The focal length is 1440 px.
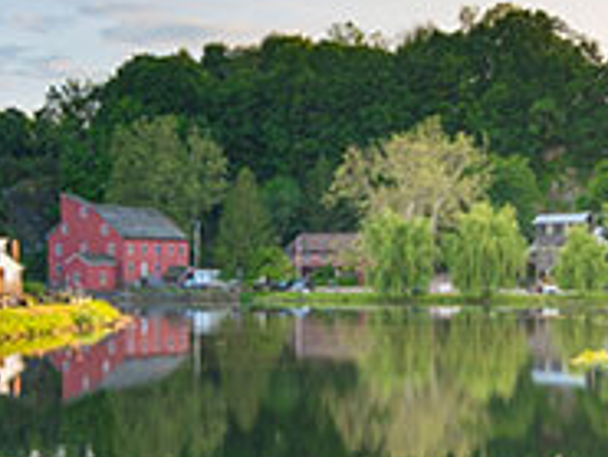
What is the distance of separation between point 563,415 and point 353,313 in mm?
37956

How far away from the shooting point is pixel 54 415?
2473 cm

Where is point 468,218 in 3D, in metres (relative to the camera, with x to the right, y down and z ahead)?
(7.87, -0.51, 71.83)

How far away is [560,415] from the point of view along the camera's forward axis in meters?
25.0

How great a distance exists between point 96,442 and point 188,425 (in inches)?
91.3

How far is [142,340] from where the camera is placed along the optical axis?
152 ft

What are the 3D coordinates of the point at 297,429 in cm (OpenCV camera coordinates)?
(-14, 316, 2291)

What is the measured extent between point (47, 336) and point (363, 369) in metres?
17.6

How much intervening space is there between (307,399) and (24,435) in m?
6.92

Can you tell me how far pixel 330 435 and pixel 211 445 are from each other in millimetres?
2052

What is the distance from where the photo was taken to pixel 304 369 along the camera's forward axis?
112 feet

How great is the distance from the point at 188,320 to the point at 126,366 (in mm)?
24587

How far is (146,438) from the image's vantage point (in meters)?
21.7

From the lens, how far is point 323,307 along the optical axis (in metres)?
70.2

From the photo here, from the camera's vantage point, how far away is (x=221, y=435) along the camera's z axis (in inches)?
872

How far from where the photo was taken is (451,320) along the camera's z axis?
56.8 metres

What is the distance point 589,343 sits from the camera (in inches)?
1697

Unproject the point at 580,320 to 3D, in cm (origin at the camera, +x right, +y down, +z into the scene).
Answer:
(1040, 350, 5681)
